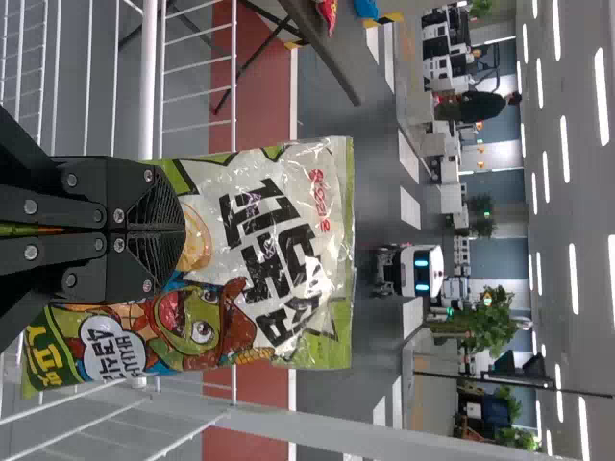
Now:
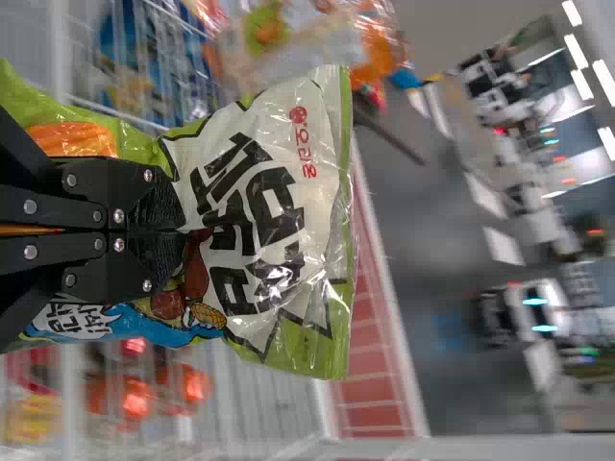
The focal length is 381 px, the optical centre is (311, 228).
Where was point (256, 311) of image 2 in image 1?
moved
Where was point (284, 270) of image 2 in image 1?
moved
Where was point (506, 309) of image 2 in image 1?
[399, 266]
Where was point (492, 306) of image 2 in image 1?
[386, 261]
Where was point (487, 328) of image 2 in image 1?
[378, 279]
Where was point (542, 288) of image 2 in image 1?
[432, 253]
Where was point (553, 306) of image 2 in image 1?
[437, 271]
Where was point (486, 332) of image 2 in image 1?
[377, 282]
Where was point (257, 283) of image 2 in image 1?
moved
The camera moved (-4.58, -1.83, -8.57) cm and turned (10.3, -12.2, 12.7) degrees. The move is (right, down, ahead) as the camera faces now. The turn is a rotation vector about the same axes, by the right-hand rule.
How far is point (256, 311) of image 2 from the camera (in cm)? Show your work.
Match in image 1: it moved, so can't triangulate
Depth ≈ 17.6 cm
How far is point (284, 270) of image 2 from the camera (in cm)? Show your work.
Match in image 1: it moved, so can't triangulate
Depth ≈ 17.5 cm
